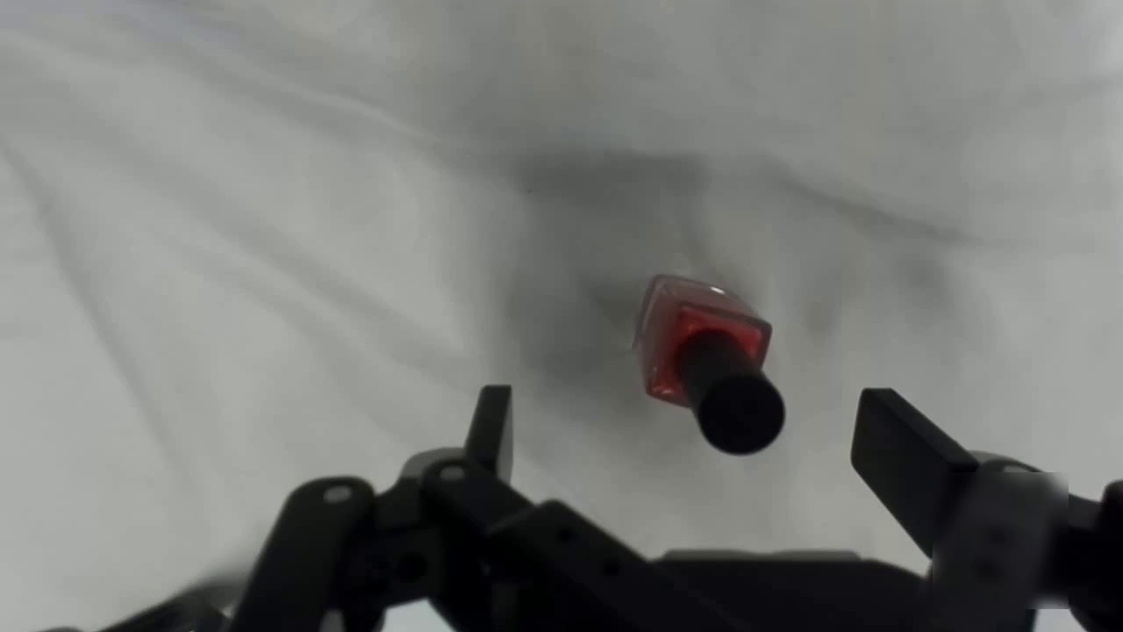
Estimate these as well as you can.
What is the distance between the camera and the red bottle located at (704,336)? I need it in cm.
16.0 centimetres.

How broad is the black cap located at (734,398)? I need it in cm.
1.7 centimetres.

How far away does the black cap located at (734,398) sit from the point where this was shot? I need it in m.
0.130 metres.

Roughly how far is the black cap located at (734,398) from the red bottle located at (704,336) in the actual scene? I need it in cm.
3.2 centimetres.

